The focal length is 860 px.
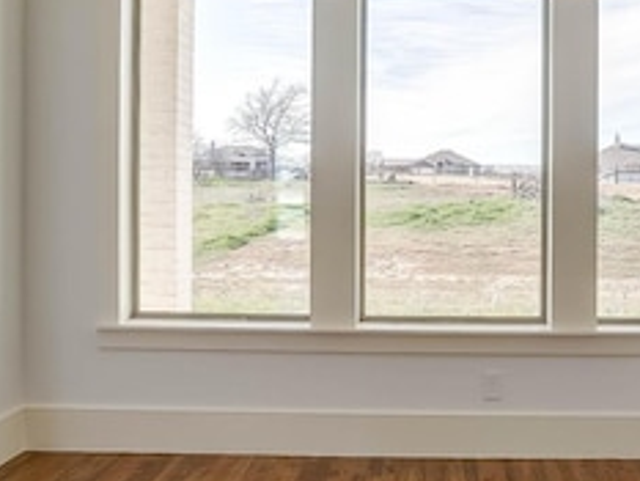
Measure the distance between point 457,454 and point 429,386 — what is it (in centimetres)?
33

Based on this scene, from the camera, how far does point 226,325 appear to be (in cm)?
413

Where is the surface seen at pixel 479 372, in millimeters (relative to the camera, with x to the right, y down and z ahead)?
(745, 603, 3927)

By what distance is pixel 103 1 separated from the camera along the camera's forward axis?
4.14 meters

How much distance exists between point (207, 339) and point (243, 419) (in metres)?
0.40

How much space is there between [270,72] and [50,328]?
1.57 metres

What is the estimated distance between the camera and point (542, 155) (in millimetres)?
3990

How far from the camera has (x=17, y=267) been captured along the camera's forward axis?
4.22 metres

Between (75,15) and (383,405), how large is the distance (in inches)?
90.6

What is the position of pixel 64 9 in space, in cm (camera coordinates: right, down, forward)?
(-116, -108, 418)

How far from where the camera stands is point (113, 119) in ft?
13.6

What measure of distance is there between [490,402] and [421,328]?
46cm

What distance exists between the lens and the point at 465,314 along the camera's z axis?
409 centimetres

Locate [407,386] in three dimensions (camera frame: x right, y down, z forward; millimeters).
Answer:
(422, 666, 3986)

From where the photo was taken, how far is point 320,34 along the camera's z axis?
13.2 feet

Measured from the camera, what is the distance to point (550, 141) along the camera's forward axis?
3.89 metres

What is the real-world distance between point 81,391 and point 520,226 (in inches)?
86.3

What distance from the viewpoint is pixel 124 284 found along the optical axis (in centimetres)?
424
